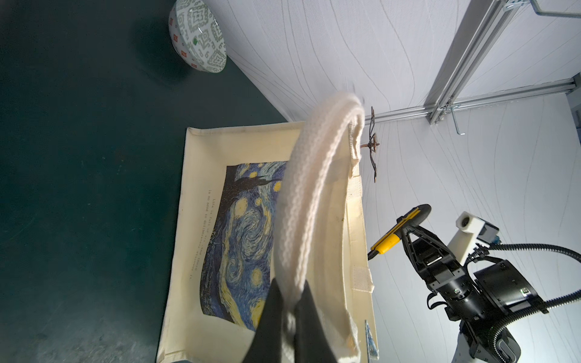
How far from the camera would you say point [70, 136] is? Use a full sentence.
The depth of point [70, 136] is 9.0 inches.
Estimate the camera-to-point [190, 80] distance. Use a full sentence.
The distance from the camera to point [190, 80] is 15.5 inches.
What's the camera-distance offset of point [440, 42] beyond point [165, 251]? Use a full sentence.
Behind point [165, 251], at a greater camera distance, sits point [440, 42], by 7.5 inches.
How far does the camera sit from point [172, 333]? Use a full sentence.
Looking through the camera, point [172, 333] is about 12.3 inches away.
